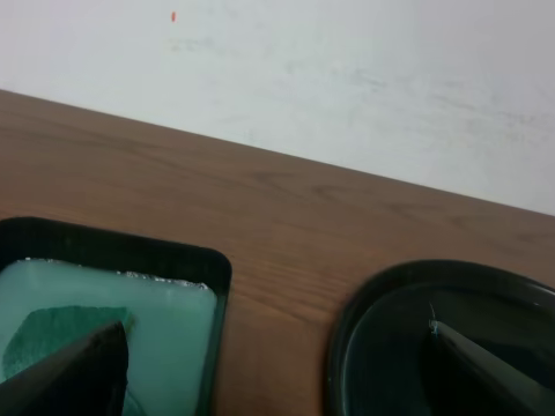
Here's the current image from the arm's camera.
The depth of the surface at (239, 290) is 33 cm.
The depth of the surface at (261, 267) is 37 cm.
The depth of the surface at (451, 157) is 59 cm.
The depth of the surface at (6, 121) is 51 cm.
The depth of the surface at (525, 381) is 6 cm.
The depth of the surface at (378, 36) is 51 cm.
